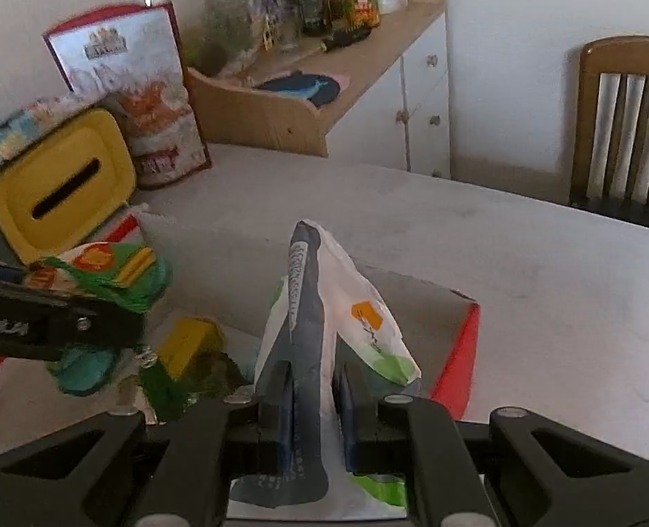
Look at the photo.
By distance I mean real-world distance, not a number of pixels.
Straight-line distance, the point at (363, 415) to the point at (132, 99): 558 millimeters.
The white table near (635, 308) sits 393 millimeters from the camera.
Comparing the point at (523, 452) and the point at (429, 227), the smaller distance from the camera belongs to the point at (523, 452).
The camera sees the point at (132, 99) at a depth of 554 millimeters.
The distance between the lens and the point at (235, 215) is 567 millimeters.
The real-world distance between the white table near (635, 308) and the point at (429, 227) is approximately 215 millimeters.
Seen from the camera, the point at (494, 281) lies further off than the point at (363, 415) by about 349 millimeters.
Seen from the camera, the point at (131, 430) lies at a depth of 77 millimeters.
